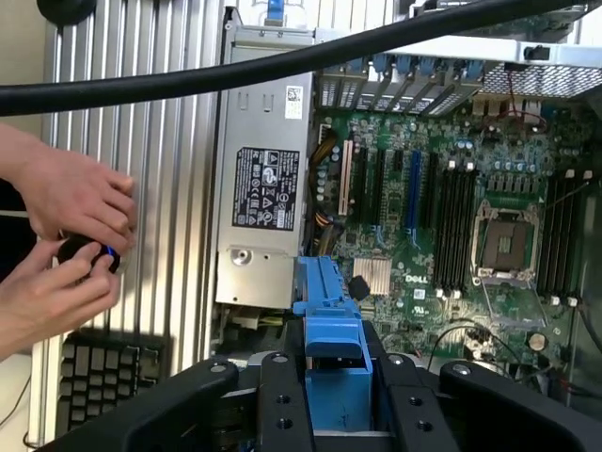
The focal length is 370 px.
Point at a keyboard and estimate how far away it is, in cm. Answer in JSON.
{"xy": [103, 371], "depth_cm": 45.6}
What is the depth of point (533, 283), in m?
0.442
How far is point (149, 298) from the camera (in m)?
0.483
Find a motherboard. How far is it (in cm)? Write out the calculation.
Location: (451, 216)
Edges: (314, 232), (579, 236)
Apparent size = √((579 - 314)² + (236 - 232)²) = 265 px
True size ≈ 31.8 cm
Distance from the camera = focal length · true size / apparent size = 370 · 31.8 / 265 = 44.4 cm
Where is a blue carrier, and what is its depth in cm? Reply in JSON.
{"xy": [329, 330], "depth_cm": 11.9}
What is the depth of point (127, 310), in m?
0.485
